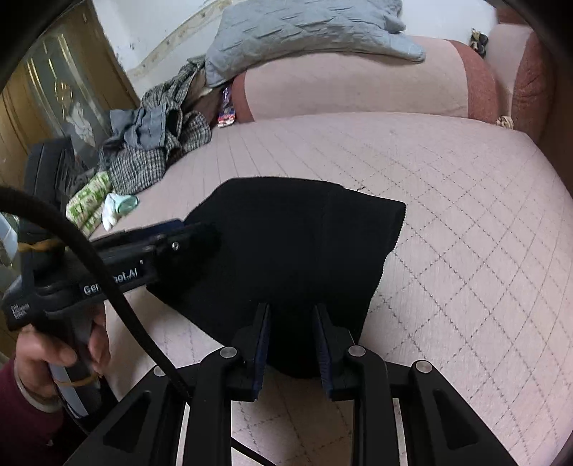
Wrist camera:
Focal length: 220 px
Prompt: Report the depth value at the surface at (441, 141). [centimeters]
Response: about 26.6 centimeters

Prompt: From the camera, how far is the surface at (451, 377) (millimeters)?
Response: about 101 millimeters

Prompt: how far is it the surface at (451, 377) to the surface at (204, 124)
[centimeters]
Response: about 79.3 centimeters

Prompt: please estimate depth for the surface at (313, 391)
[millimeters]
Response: about 129 millimeters

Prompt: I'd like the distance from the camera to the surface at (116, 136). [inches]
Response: about 17.8 inches

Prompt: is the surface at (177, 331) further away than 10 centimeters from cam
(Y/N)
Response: Y

